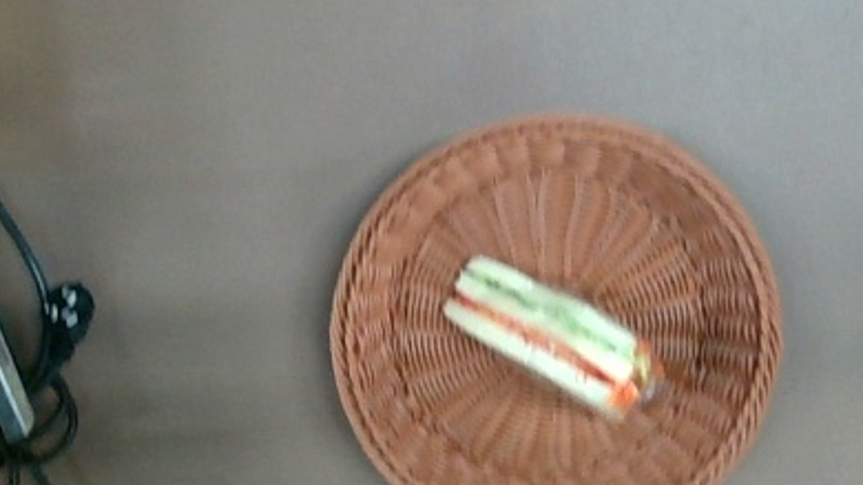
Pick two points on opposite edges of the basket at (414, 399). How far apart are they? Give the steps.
True size ≈ 29.6 cm
Opposite edges: (330, 347), (780, 314)
Size in pixels = √((780 - 330)² + (347 - 314)²) = 451 px
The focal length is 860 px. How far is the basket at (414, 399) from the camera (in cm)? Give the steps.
Distance = focal length × true size / size in pixels = 860 × 29.6 / 451 = 56.4 cm
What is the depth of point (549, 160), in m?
0.58
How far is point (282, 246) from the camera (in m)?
0.62
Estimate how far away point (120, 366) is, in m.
0.63
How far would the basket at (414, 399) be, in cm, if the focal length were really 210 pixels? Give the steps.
Distance = focal length × true size / size in pixels = 210 × 29.6 / 451 = 13.8 cm
